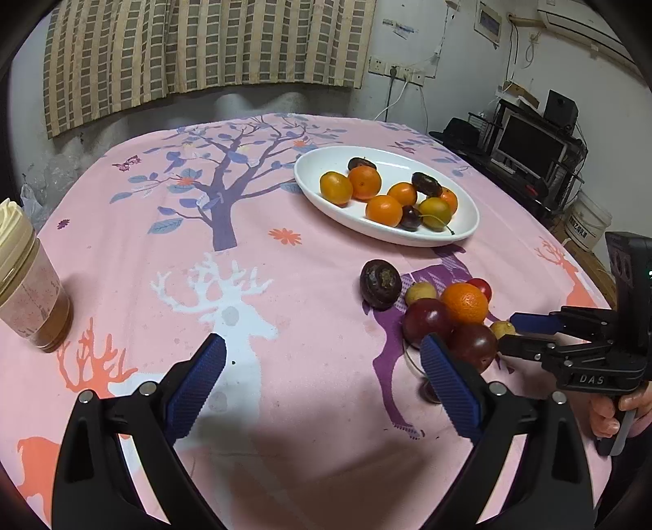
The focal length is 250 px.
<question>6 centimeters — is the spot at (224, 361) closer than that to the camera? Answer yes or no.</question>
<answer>No</answer>
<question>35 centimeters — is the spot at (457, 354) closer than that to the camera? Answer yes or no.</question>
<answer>Yes</answer>
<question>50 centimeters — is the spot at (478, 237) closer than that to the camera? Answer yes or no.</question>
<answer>Yes</answer>
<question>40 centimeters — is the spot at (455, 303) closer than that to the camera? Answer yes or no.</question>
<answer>Yes</answer>
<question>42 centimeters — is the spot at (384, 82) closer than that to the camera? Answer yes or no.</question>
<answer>No</answer>
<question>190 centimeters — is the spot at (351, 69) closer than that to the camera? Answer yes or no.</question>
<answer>Yes</answer>
